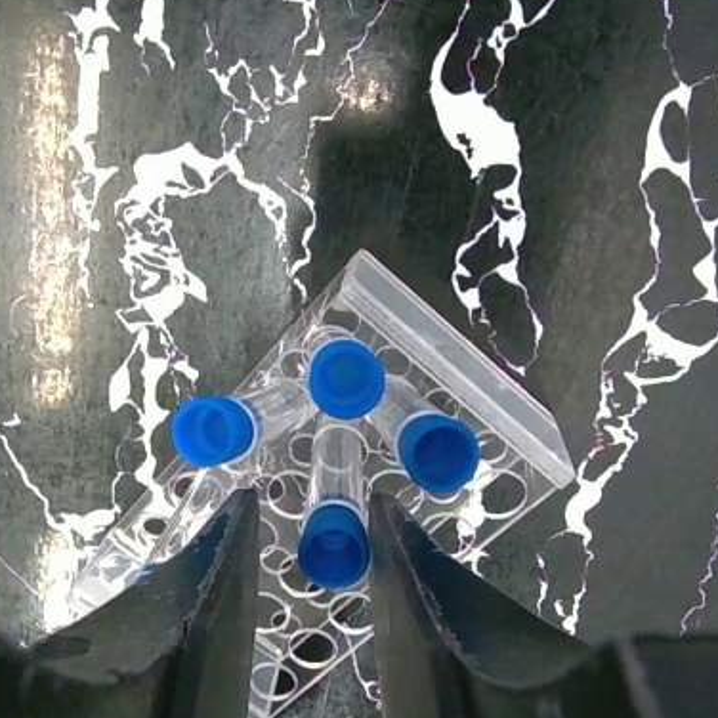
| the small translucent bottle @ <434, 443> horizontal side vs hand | right |
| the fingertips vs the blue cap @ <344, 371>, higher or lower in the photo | lower |
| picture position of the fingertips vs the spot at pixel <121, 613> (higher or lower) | higher |
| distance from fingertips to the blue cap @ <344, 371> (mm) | 37 |
